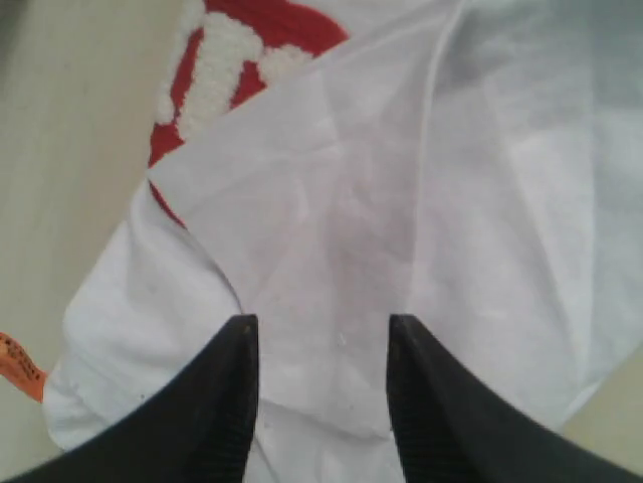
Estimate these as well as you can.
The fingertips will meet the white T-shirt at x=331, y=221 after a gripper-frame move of 0.2 centimetres to the right, 1.5 centimetres up and 4.8 centimetres forward.
